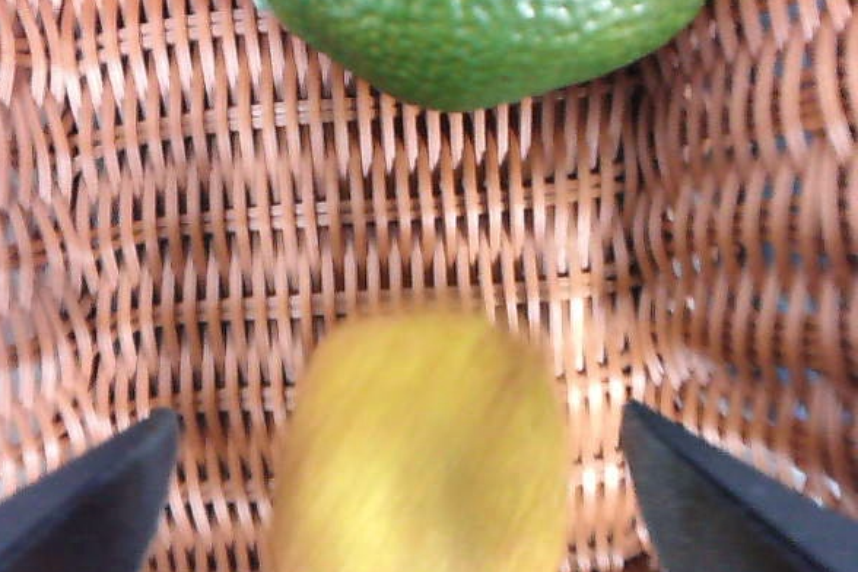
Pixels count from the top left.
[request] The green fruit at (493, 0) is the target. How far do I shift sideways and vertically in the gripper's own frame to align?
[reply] right: 1.4cm, up: 7.3cm
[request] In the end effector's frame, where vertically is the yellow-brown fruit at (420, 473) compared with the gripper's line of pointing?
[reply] down: 0.2cm
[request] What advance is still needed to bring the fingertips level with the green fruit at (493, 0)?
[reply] around 1.0cm
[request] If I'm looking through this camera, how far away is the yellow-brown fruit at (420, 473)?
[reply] around 11.3cm
